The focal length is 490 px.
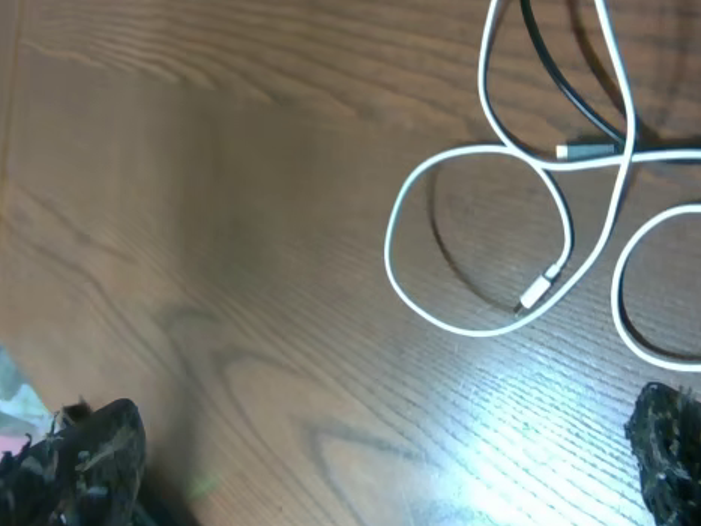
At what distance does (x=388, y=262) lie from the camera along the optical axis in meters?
0.30

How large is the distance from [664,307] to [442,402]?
0.13 meters

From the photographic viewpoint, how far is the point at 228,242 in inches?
15.97

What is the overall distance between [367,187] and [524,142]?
104 mm

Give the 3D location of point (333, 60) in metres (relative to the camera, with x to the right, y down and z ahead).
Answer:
(-0.011, -0.136, 0.328)

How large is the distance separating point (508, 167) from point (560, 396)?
11.8 cm

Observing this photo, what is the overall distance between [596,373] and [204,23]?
0.41m

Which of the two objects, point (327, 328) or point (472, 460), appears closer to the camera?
point (472, 460)

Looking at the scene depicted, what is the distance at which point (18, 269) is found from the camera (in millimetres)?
731

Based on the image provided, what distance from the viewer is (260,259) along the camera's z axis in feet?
1.24

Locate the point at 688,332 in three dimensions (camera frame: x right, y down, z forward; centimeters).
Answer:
(14.5, 3.0, 20.0)

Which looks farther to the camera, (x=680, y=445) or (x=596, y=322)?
(x=596, y=322)

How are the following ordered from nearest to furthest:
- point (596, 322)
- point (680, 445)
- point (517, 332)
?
point (680, 445), point (596, 322), point (517, 332)

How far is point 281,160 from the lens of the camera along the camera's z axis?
1.189ft

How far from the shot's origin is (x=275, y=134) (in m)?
0.37

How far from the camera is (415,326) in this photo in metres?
0.29

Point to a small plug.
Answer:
[541,289]

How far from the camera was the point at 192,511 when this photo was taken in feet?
1.46

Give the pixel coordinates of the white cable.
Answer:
(388, 253)
